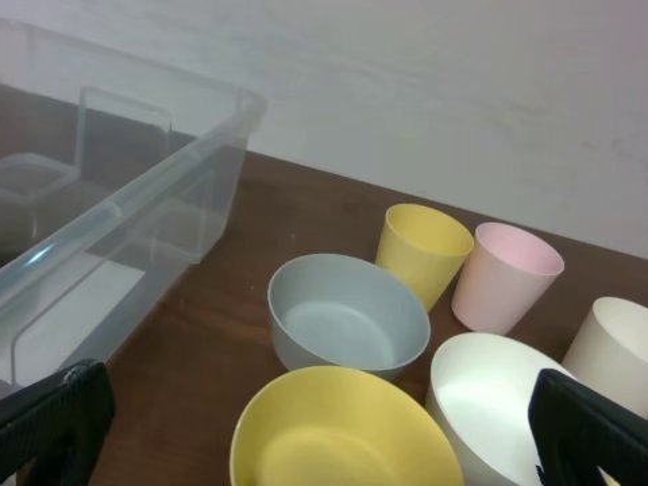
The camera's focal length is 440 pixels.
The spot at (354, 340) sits 13.7 inches from the camera.
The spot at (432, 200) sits 24.5 inches from the camera.
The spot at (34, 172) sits 16.9 inches from the camera.
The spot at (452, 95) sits 21.5 inches from the camera.
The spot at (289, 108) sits 22.8 inches from the camera.
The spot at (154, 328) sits 12.2 inches from the camera.
